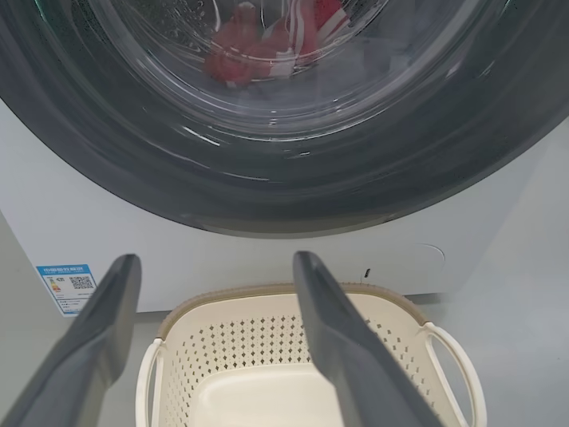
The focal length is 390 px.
Euclidean distance the clothes at pixel 274,45 to point 256,36: 0.019 m
distance point 515,41 to point 221,286: 0.385 m
point 256,36 observed depth: 0.377 m
camera depth of the clothes at pixel 274,45: 0.382 m
